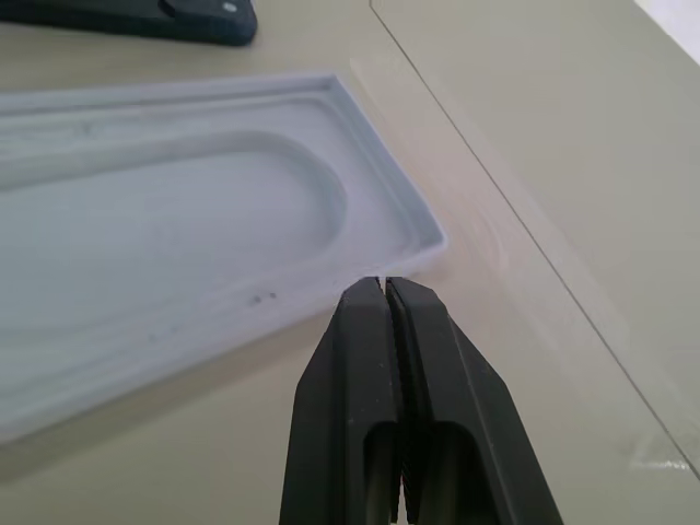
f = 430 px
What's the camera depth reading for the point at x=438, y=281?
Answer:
about 17.2 centimeters
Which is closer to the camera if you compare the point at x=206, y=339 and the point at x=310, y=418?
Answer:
the point at x=310, y=418
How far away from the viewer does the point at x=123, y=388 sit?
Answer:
about 11.5 centimeters
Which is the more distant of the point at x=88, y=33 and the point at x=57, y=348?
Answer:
the point at x=88, y=33
